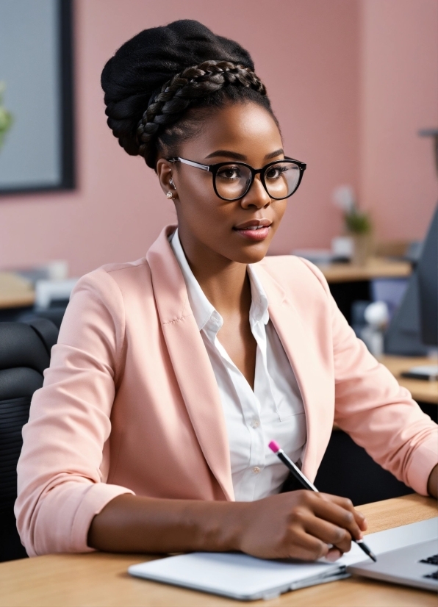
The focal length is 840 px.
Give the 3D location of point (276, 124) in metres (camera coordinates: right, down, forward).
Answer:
(0.09, -0.27, 1.28)

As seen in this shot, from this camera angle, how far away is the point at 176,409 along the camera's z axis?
1176mm

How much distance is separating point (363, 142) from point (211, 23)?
1.40 metres

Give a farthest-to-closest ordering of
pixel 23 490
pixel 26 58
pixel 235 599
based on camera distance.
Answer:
pixel 26 58
pixel 23 490
pixel 235 599

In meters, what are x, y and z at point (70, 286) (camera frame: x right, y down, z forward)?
(-0.68, -0.08, 3.85)

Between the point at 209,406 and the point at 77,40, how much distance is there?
13.0ft

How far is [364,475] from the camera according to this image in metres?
1.92

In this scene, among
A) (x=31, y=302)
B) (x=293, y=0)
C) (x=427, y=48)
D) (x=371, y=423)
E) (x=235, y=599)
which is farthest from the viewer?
(x=293, y=0)

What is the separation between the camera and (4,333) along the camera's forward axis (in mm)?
1395

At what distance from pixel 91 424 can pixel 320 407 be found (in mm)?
389

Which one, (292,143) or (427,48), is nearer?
(427,48)

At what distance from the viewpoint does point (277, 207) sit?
1237mm

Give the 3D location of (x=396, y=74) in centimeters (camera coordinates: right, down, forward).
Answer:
(114, -147, 541)

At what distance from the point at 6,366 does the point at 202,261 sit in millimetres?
368

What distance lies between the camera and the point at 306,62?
5.55m

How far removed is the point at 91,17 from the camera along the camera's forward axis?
4.73 meters

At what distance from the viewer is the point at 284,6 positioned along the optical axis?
17.8ft

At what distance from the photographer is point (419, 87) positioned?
466 cm

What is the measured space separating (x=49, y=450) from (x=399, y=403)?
2.00 feet

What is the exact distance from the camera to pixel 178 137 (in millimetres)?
1281

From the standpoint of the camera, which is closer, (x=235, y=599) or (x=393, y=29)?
(x=235, y=599)

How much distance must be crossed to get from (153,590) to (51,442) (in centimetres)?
28

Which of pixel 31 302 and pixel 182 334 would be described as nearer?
pixel 182 334
